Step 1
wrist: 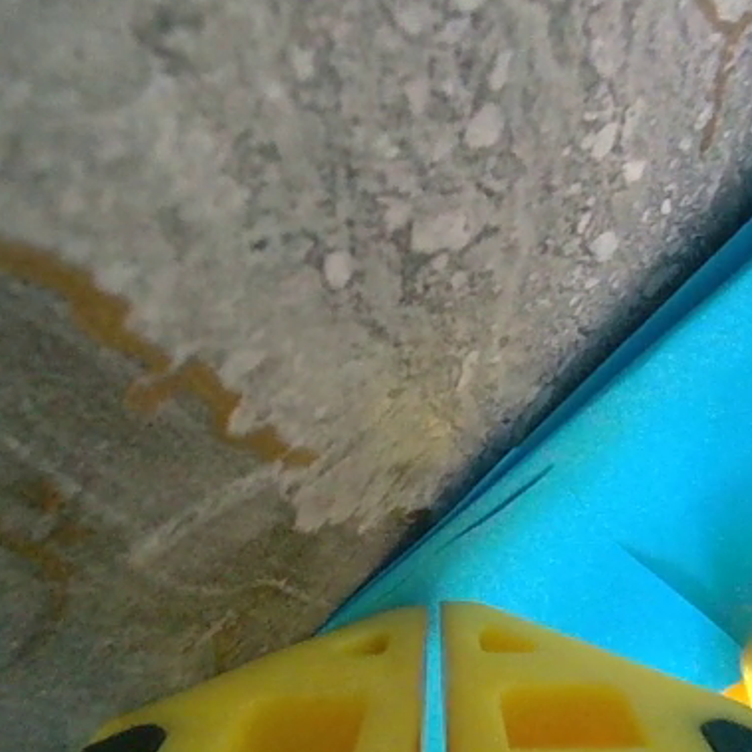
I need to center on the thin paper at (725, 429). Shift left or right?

right

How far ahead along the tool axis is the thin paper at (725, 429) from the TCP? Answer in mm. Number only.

28

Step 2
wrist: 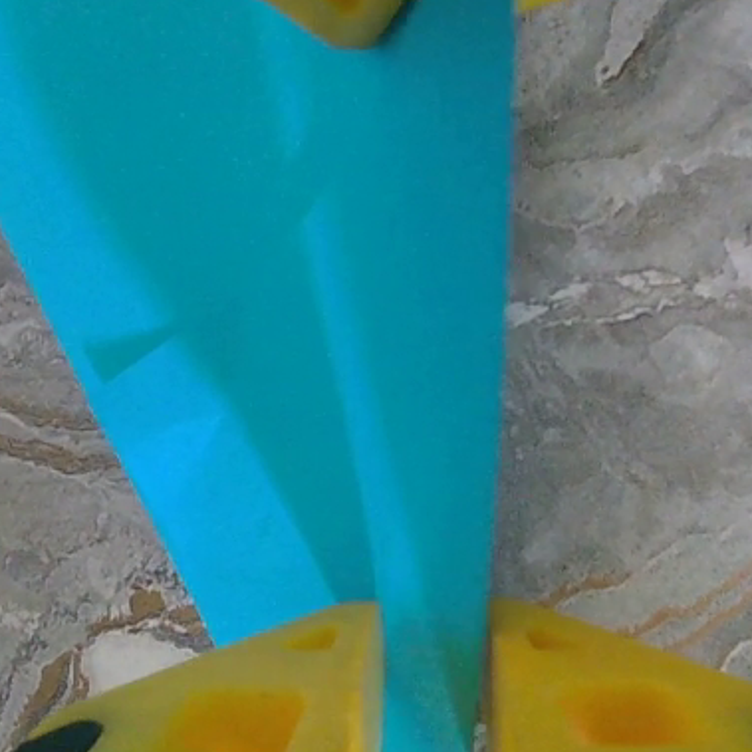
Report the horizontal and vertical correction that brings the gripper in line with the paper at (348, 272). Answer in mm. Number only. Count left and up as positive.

(11, 37)

